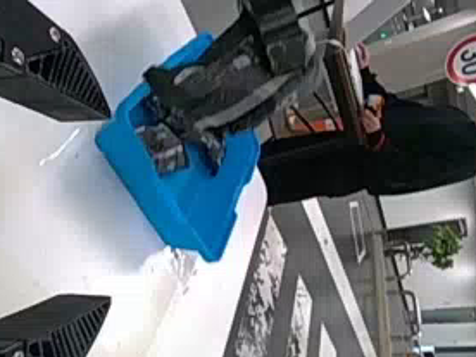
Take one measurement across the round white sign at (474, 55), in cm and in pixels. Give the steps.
Actual size ~ 39.8 cm
Edge pixels: (474, 33), (474, 83)
Size in the image = 83 - 33 = 50 px
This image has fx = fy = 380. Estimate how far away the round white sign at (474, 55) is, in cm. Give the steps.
Distance = focal length * actual size / size in the image = 380 * 39.8 / 50 = 302.5 cm
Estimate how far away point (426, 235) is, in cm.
835.4
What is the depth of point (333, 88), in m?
1.29
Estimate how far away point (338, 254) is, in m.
5.05
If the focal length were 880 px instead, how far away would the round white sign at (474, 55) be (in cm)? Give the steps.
Distance = focal length * actual size / size in the image = 880 * 39.8 / 50 = 700.5 cm
